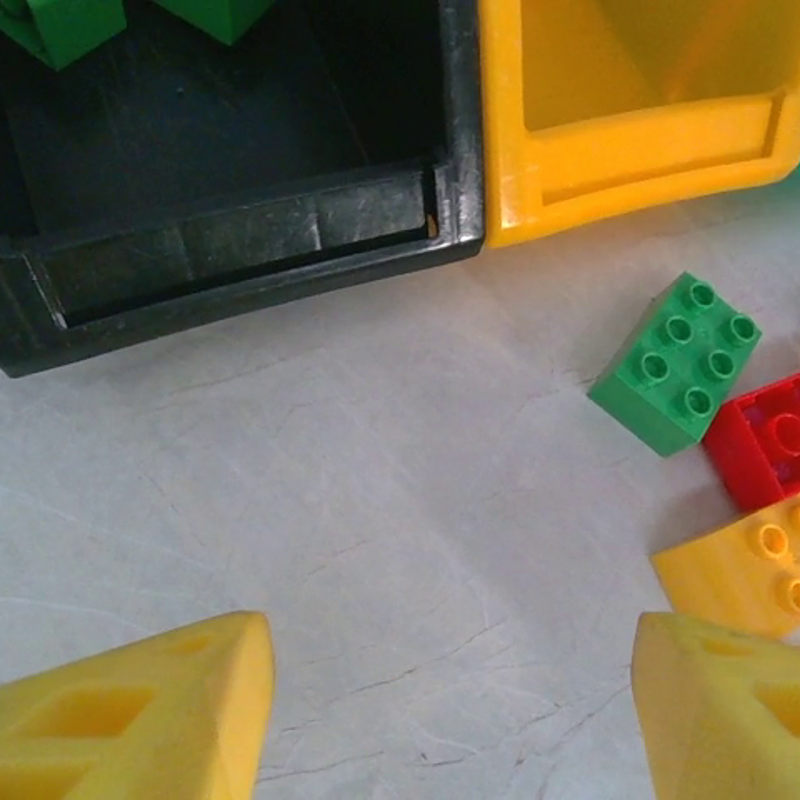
Fingertips: closer than 20 cm to the black plastic bin seen at (x=227, y=234)?
A: Yes B: No
Answer:
A
